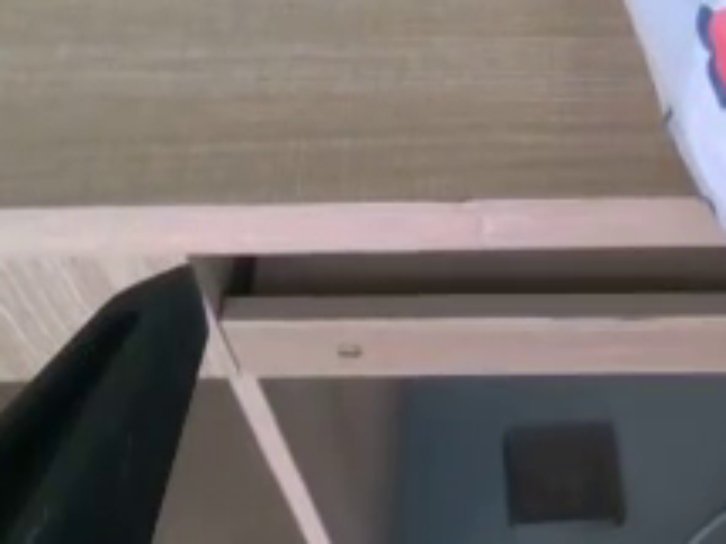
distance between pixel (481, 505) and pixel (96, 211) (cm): 73
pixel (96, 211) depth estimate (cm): 43
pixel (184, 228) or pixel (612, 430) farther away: pixel (612, 430)
